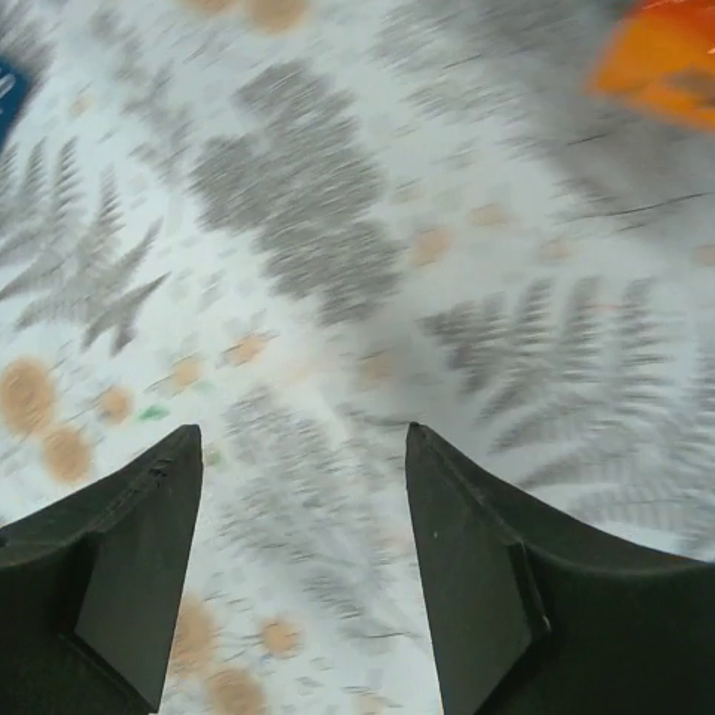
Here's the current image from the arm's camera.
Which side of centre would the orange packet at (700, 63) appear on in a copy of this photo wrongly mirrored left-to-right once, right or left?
left
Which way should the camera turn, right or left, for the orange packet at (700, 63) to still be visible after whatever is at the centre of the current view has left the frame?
right
